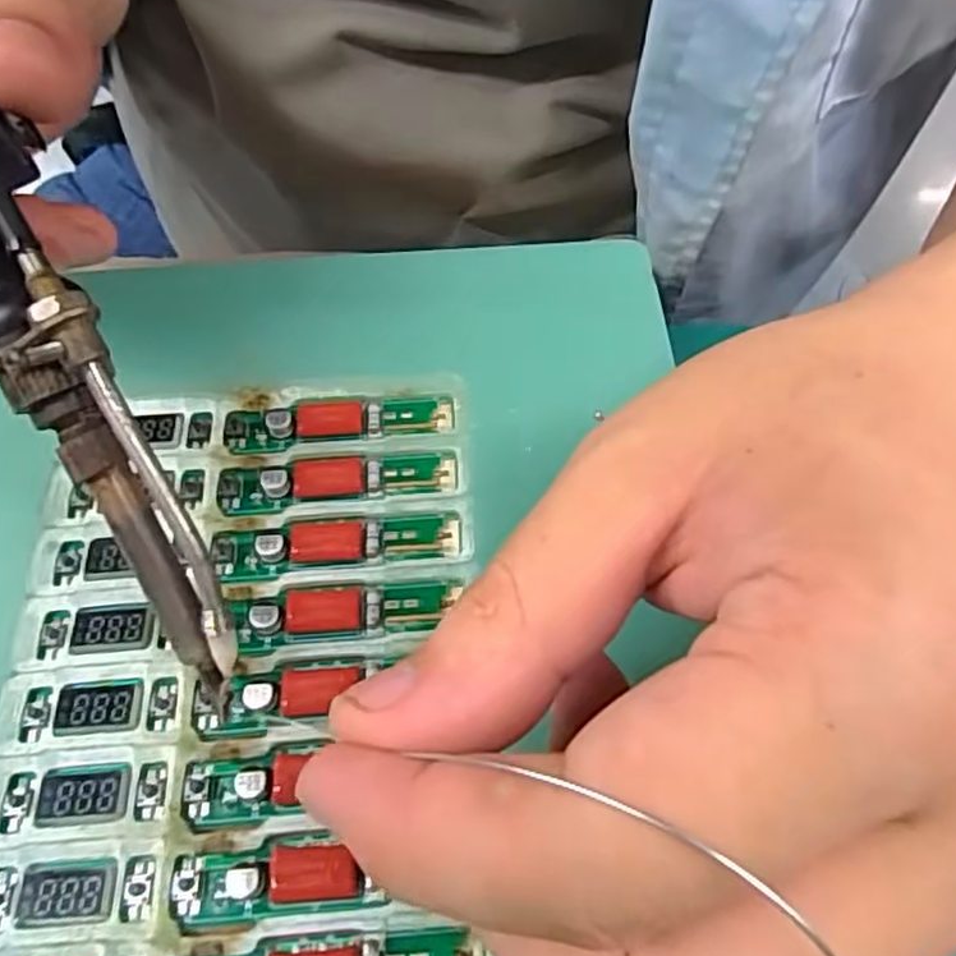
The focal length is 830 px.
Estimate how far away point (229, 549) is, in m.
0.185
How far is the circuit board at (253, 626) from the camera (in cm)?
18.3
